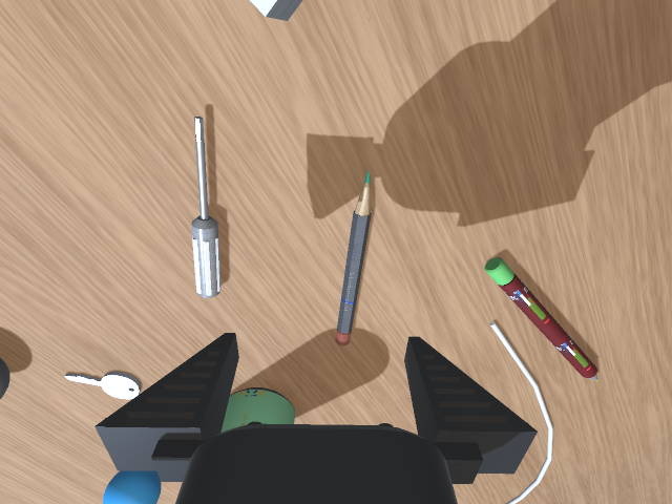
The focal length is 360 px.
the ball seen at 133,488 or the screwdriver seen at 205,230 nearer to camera
Answer: The screwdriver is closer.
camera to the pen seen at 540,316 distance pls
Answer: About 20.6 cm from the camera.
From this vantage point, how far off is the spot at pixel 427,314?
Answer: Its depth is about 22.0 cm.
whats closer to the camera the pencil seen at 354,265 or the key seen at 111,383
Answer: The nearer one is the pencil.
Please verify whether the lens is less than 8 cm from the spot at pixel 643,227. Answer yes or no.
Answer: No
At what distance from the camera does the spot at pixel 421,0 appear?
Answer: 13.7 cm, roughly.
Where along the depth axis is the spot at pixel 332,185, counting from the camera?
Answer: I'd say 17.7 cm.
